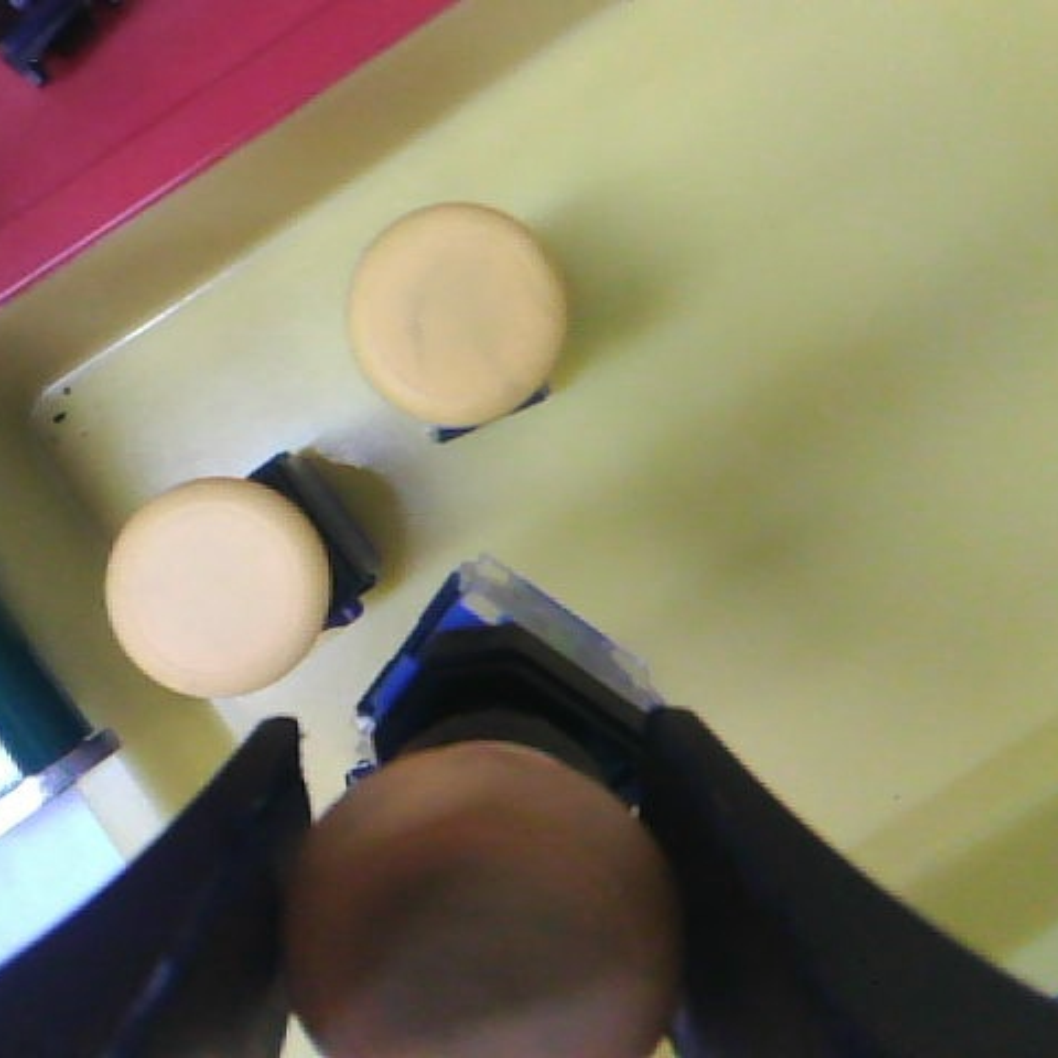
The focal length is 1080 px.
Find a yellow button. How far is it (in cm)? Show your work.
Position in the image: (457, 320)
Edges: (380, 236), (534, 391)
Apparent size = sqrt((534 - 380)^2 + (391 - 236)^2) = 218 px
Actual size ≈ 3.7 cm
Distance from the camera = focal length * actual size / apparent size = 1080 * 3.7 / 218 = 18.3 cm
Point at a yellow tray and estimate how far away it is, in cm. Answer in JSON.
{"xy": [847, 463], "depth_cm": 26.2}
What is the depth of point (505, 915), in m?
0.089
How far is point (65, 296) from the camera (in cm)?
24.1
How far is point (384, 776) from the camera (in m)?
0.097
